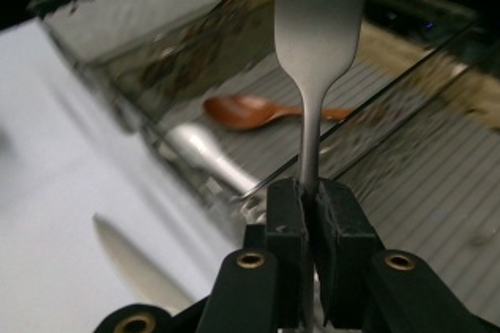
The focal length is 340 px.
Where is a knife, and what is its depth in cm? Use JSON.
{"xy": [149, 281], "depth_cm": 24.1}
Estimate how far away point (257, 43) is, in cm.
33.6
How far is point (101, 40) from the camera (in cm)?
40.3
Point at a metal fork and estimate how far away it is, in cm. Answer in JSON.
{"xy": [319, 14], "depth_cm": 10.9}
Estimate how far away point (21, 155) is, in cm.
32.4
